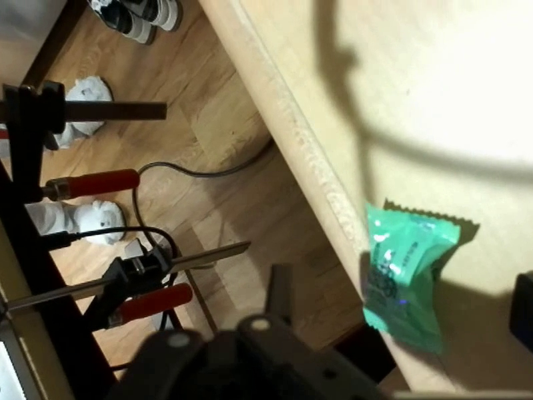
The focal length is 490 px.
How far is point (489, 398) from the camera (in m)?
0.097
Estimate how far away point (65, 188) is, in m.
0.443
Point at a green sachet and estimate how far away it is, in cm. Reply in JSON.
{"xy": [411, 238], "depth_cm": 16.9}
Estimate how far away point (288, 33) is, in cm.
19.2
